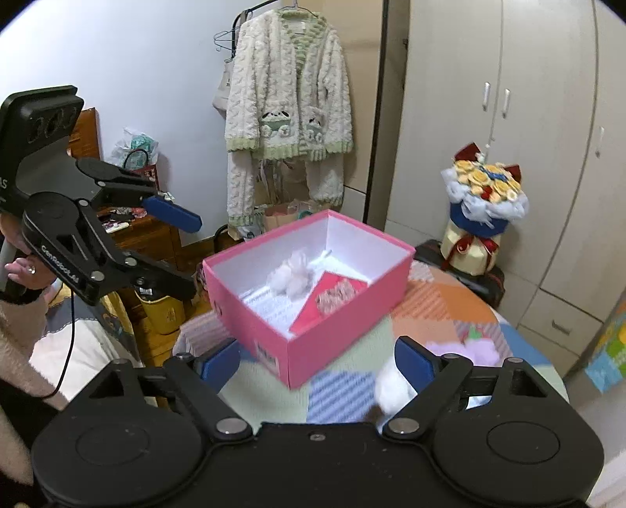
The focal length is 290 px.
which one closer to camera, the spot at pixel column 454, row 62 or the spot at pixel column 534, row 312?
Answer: spot at pixel column 454, row 62
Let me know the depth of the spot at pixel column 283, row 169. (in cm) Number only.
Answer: 159.9
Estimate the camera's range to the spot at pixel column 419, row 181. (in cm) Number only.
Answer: 105.5
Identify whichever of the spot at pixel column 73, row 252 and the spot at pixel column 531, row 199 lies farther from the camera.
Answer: spot at pixel column 531, row 199
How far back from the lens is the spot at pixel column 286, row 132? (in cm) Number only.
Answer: 104.2
